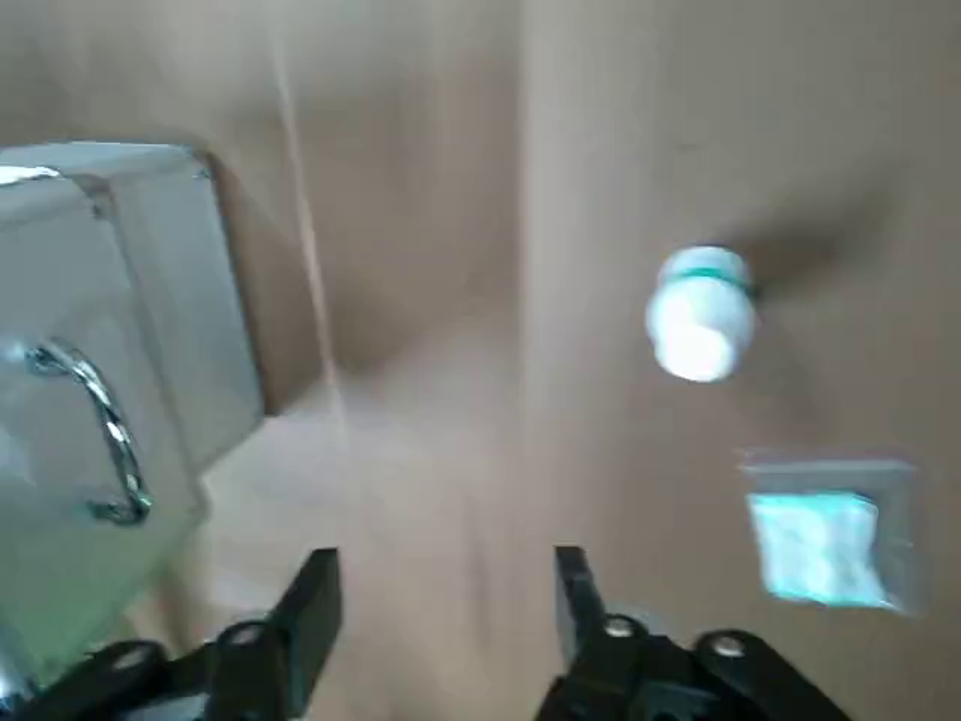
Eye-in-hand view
In the tool frame, what's the up-or-down component of the offset to the chrome handle from the tool axis?
1: up: 41 millimeters 2: down: 41 millimeters
1: up: 41 millimeters
how far do the fingers have to go forward to get to the chrome handle
1: 234 millimeters 2: 88 millimeters 3: 54 millimeters 4: 144 millimeters
4: 144 millimeters
Should you shift left or right to be lined up with the chrome handle?
1: left 2: right
1: left
